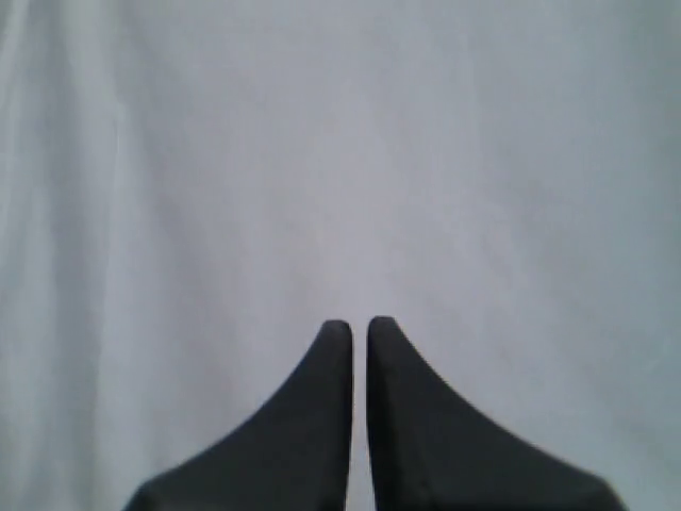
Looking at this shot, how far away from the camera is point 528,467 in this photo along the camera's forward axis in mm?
59

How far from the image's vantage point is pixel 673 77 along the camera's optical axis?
55.7 centimetres

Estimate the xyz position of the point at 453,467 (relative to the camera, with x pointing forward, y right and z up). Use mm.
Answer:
(59, 13, -26)

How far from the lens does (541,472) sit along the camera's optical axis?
0.058m

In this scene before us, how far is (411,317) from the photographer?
616 mm

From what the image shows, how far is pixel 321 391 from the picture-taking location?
8.5cm

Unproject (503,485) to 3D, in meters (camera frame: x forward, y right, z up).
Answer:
(0.055, 0.017, -0.026)

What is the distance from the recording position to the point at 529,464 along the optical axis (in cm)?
6.0

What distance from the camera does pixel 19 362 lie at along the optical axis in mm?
634

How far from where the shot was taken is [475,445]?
0.070 m

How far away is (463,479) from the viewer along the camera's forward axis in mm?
56
